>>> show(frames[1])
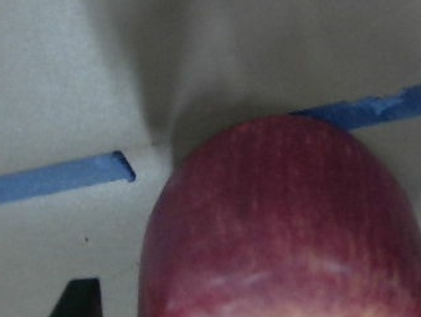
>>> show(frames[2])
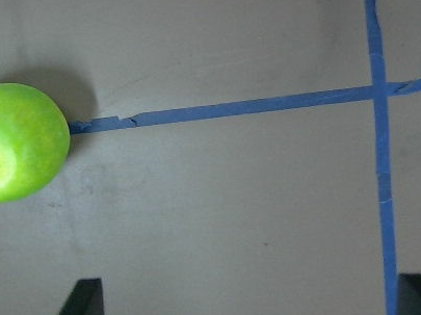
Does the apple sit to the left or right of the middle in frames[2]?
left

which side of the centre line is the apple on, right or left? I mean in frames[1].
right

